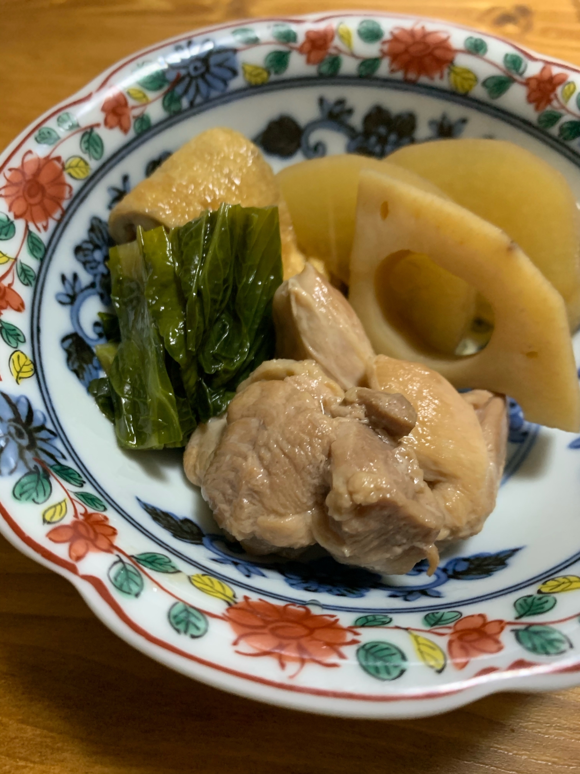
### How long is the green leafy vegetable at pixel (186, 322)? In m, please.
0.064

### Planning a pinch grasp: is the braised chicken thigh piece at pixel (348, 446) narrower than the 0.031 metres finger gap?
no

### Estimate the real-world distance between the rolled fried tofu at pixel (206, 190) and the green leafy vegetable at pixel (186, 322). In m, please.
0.038

### What gripper opening do I need for the green leafy vegetable at pixel (186, 322)? In m, please.
0.041

### Which one's further back, the braised chicken thigh piece at pixel (348, 446) or the rolled fried tofu at pixel (206, 190)?
rolled fried tofu

### Range to the green leafy vegetable at pixel (186, 322)? In m, please.
0.191

